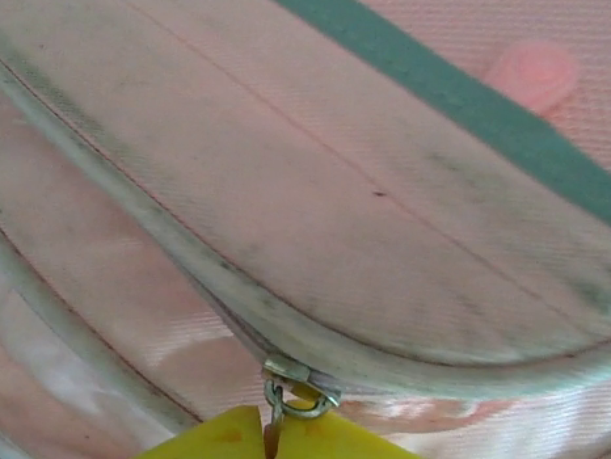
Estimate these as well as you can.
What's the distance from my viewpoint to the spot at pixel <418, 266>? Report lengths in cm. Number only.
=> 8.2
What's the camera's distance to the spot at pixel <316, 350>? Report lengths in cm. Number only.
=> 7.8
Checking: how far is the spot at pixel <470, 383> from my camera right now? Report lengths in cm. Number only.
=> 7.7
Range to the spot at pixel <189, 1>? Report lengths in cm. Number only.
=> 9.9
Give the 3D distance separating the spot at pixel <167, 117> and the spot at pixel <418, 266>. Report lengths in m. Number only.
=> 0.051
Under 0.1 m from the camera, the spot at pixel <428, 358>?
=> Yes
